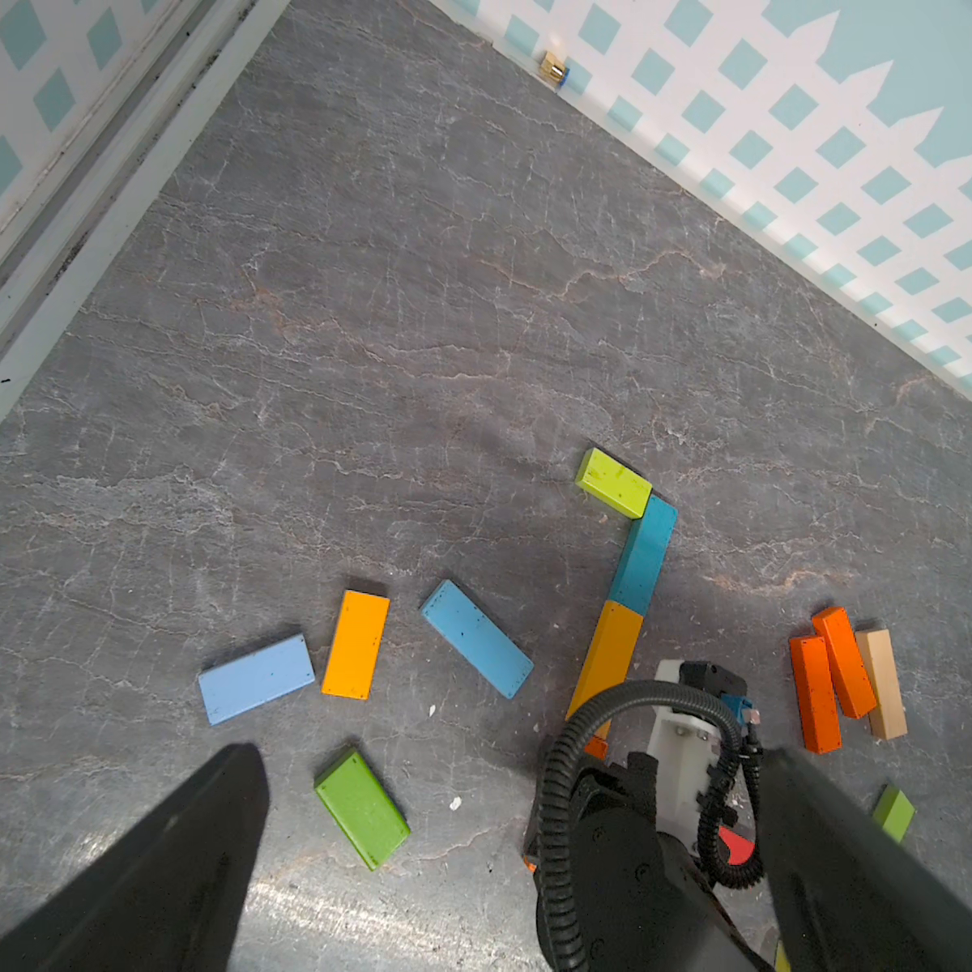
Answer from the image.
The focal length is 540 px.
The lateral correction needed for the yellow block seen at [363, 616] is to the left.
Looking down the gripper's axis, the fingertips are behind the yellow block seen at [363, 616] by 0.212 meters.
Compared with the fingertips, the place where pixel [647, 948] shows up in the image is lower.
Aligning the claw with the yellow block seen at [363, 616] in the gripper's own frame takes 0.093 meters to the left and 0.148 meters down.
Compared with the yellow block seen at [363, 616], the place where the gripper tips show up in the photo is lower.
